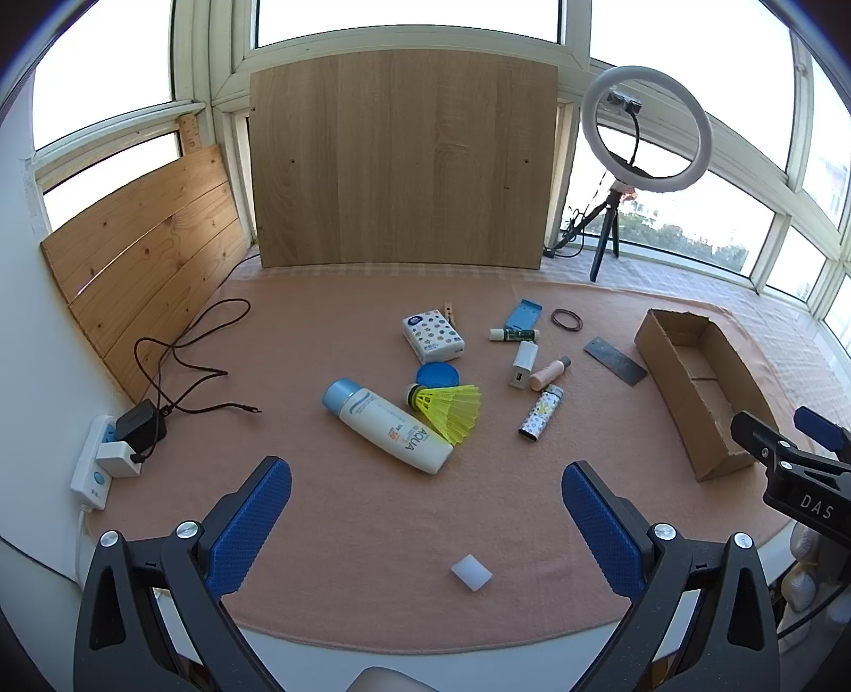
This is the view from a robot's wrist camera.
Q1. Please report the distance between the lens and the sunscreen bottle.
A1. 31.6 centimeters.

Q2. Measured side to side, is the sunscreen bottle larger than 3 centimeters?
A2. Yes.

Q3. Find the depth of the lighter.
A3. 34.8 centimeters.

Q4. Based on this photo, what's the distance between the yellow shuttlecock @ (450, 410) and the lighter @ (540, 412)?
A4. 10.9 centimeters.

